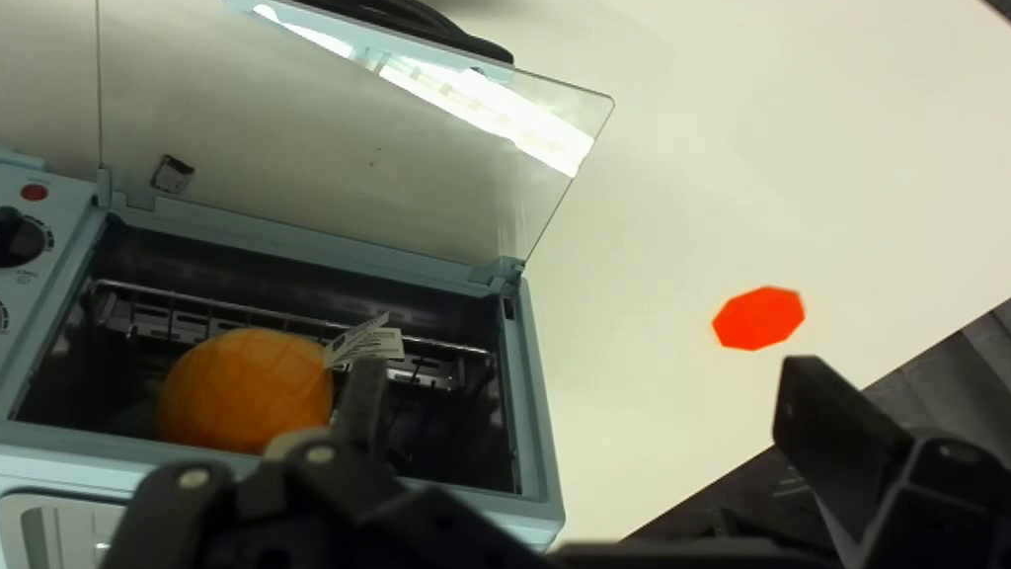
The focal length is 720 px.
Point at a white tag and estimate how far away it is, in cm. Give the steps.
Location: (346, 340)
Endpoints: (323, 360), (386, 312)
Size in the image = √((386 − 323)² + (360 − 312)²) = 79 px
Real size ≈ 4.4 cm
Distance = focal length × real size / size in the image = 720 × 4.4 / 79 = 40.1 cm
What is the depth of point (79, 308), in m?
0.380
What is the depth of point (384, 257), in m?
0.430
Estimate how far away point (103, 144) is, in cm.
37.6
